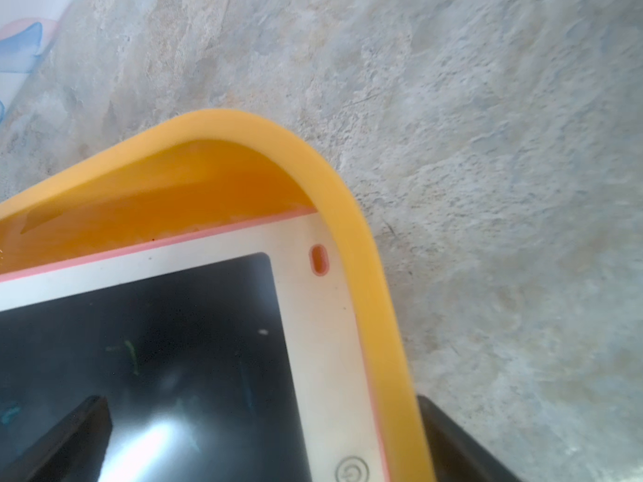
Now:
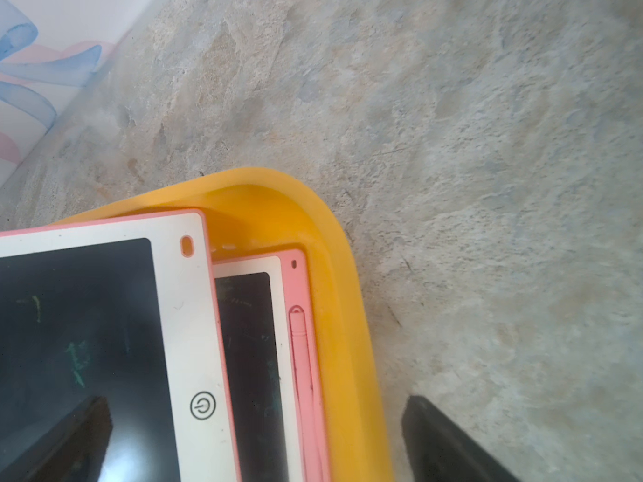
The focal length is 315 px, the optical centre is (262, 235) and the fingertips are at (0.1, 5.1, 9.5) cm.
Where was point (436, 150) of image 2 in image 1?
[415, 91]
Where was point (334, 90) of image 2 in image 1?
[294, 37]
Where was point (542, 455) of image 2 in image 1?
[559, 435]
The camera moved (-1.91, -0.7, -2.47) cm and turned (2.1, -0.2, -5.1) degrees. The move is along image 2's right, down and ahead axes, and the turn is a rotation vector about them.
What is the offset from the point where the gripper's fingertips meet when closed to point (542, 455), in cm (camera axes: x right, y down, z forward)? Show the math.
Match in image 1: (559, 435)
Lens distortion: small, but non-square pixels can throw off triangulation
Estimated depth ≈ 14.3 cm
Right of the camera ≈ 12.8 cm
Down from the camera ≈ 9.4 cm
From the fingertips = (right, down, depth) − fingertips = (12.8, 9.4, 14.3) − (0.1, 5.1, 9.5) = (12.7, 4.3, 4.8) cm
Would closing now pinch that exact spot? no
